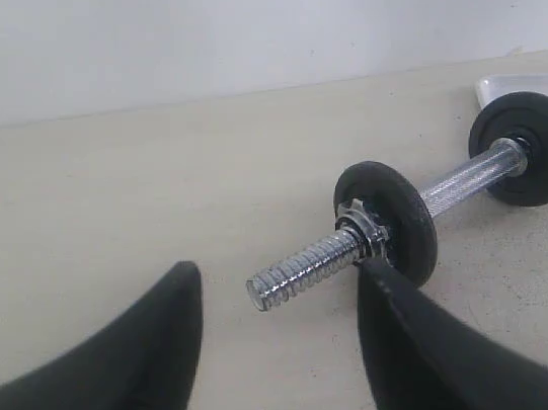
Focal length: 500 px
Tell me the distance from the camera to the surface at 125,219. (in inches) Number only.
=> 17.2
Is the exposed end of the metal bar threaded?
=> Yes, it is threaded.
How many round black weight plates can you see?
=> Two plates.
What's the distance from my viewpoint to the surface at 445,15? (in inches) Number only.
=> 23.1
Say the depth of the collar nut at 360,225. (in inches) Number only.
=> 12.5
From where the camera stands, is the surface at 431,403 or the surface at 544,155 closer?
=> surface at 431,403
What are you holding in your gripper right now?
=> Nothing; the gripper's fingers are open and empty.
